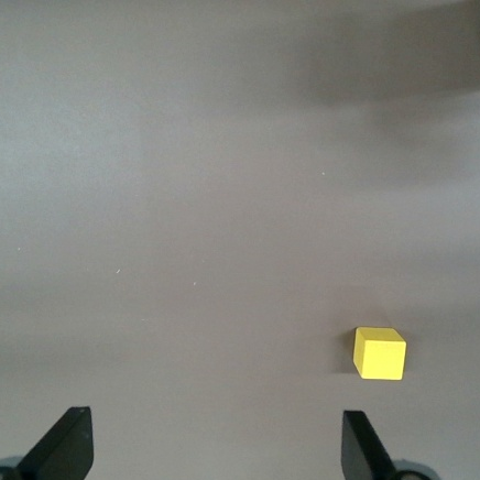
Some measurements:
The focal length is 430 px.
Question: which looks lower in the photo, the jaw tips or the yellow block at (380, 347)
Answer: the jaw tips

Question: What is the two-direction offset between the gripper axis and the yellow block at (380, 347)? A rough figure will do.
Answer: right by 17 cm, then down by 8 cm

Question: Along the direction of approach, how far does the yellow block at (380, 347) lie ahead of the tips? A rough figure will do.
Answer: around 33 cm

